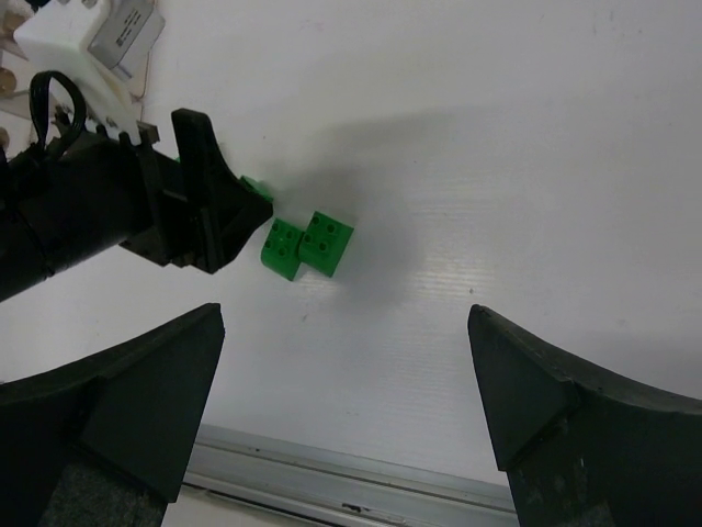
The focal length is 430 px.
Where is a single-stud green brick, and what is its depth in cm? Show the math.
Position in the image: (325, 240)
Opposite edges: (313, 266), (334, 220)
Size in the image = sqrt((334 - 313)^2 + (266 - 220)^2) = 51 px
True size: about 4.4 cm
Depth = focal length * true size / size in the image = 430 * 4.4 / 51 = 37.1 cm
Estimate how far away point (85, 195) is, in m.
0.225
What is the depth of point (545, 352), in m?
0.098
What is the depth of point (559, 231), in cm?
30.0
